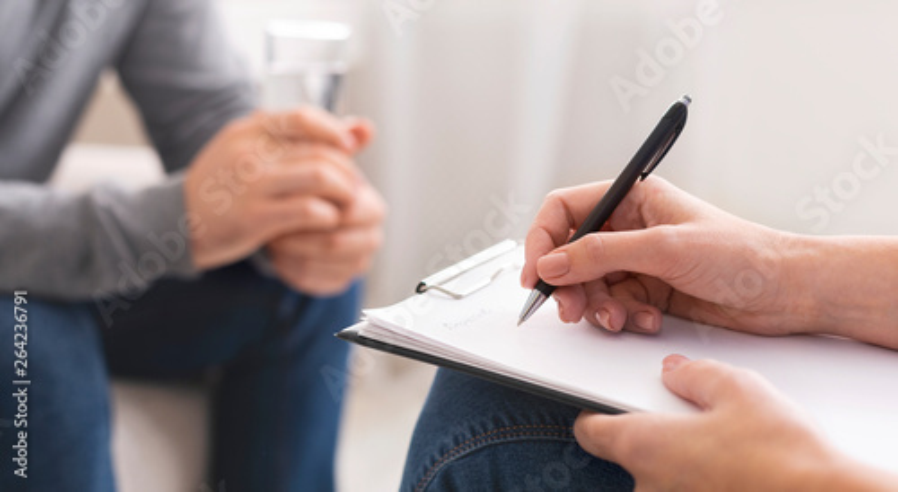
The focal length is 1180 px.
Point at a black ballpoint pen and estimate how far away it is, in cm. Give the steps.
Pixel: (622, 187)
Edges: (518, 324), (690, 97)
Size in the image = sqrt((690 - 518)**2 + (324 - 97)**2) = 285 px
Real size ~ 13.9 cm
Depth = focal length * real size / size in the image = 1180 * 13.9 / 285 = 57.6 cm
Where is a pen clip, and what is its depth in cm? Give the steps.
Pixel: (661, 151)
Edges: (640, 180), (685, 121)
Size in the image = sqrt((685 - 640)**2 + (180 - 121)**2) = 74 px
Real size ~ 3.7 cm
Depth = focal length * real size / size in the image = 1180 * 3.7 / 74 = 59.0 cm
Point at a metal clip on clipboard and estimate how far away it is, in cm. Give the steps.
Pixel: (469, 268)
Edges: (419, 293), (516, 248)
Size in the image = sqrt((516 - 419)**2 + (293 - 248)**2) = 107 px
Real size ~ 5.6 cm
Depth = focal length * real size / size in the image = 1180 * 5.6 / 107 = 61.8 cm
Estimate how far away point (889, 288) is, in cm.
58.6
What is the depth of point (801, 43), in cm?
92.4
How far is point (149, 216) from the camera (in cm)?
79.2
